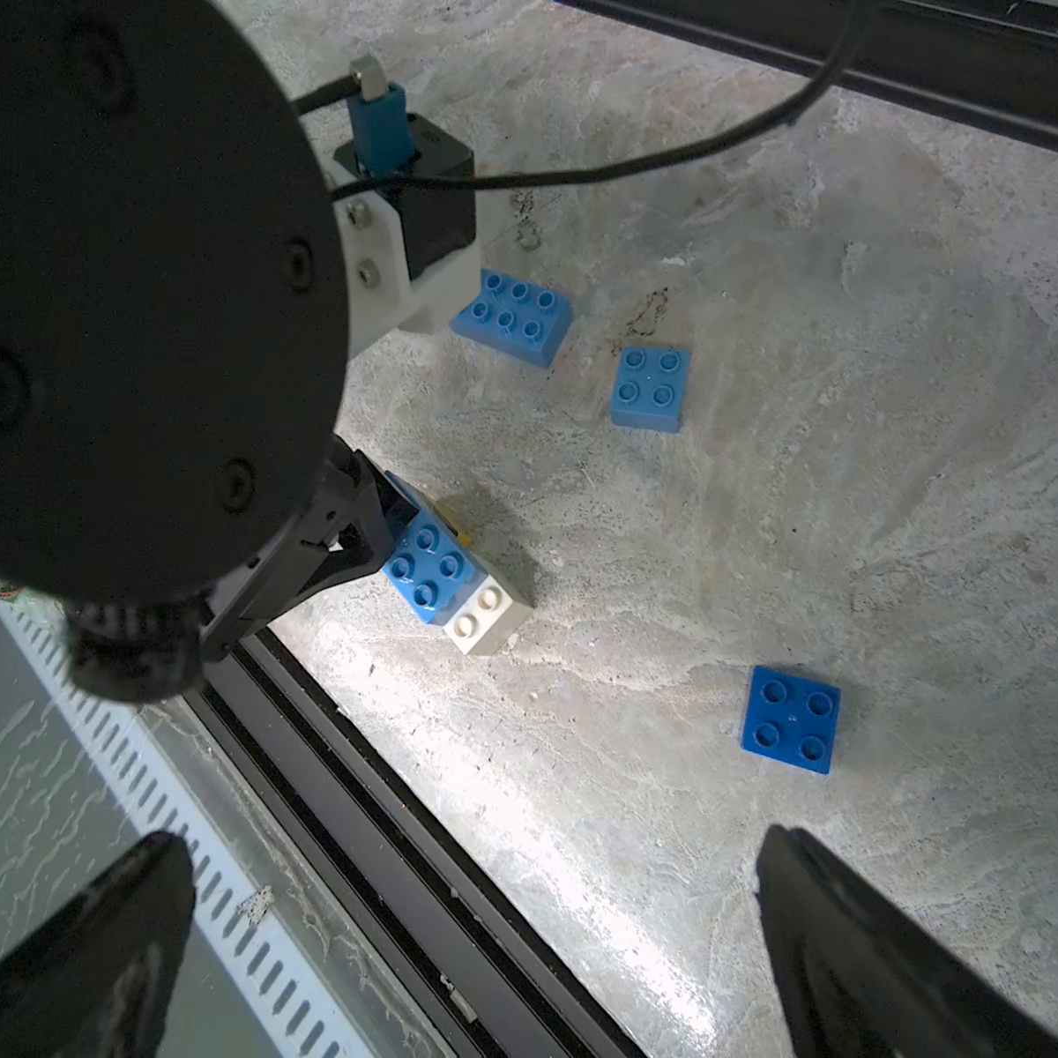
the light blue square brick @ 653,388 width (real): 3.0 centimetres.
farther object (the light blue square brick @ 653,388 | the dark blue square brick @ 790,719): The light blue square brick.
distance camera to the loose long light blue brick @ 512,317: 30.2 centimetres.
